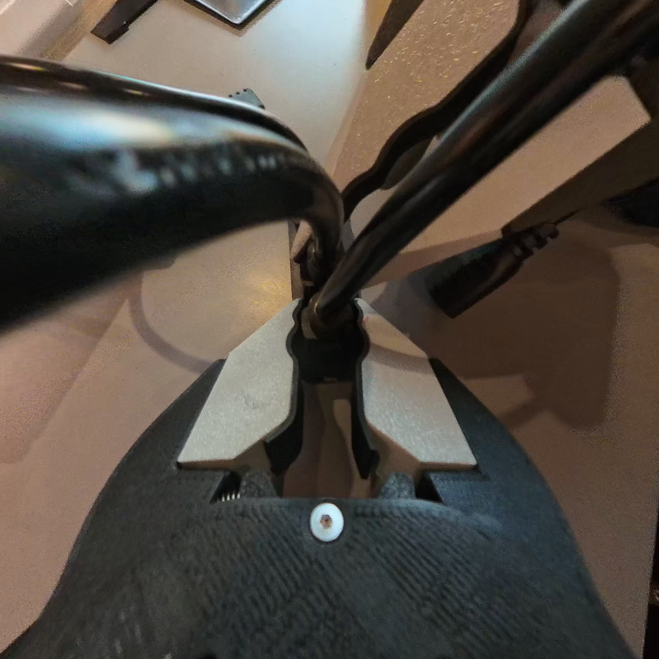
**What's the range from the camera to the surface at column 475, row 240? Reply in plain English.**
Measured from the camera, the surface at column 475, row 240 is 8.9 centimeters away.

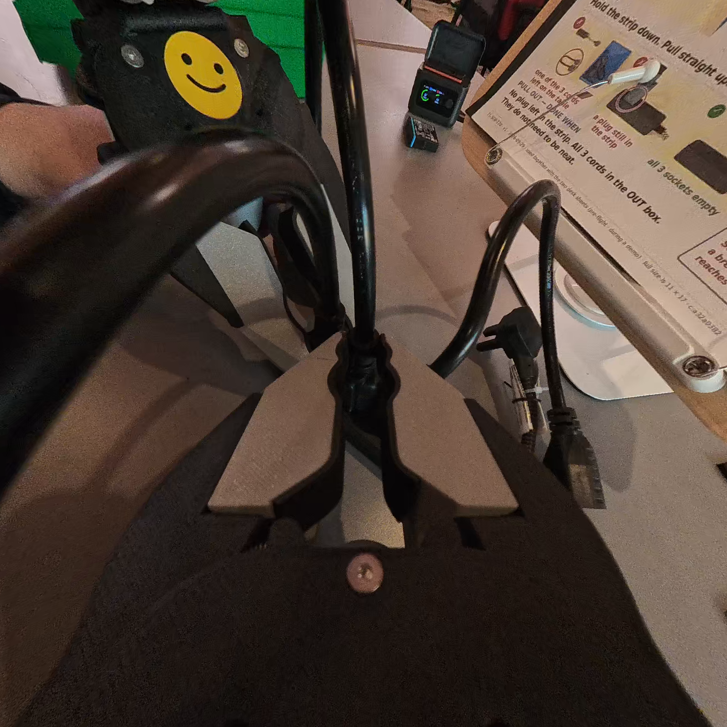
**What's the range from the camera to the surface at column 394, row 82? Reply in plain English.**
Measured from the camera, the surface at column 394, row 82 is 50.4 centimeters away.

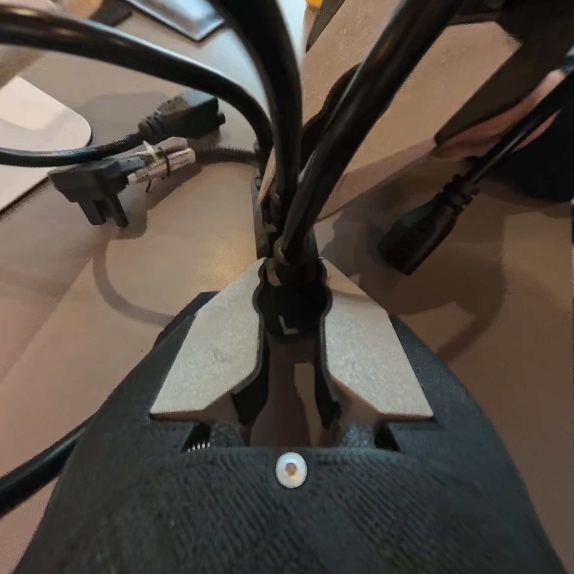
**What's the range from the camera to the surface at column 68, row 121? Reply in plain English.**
Measured from the camera, the surface at column 68, row 121 is 22.9 centimeters away.

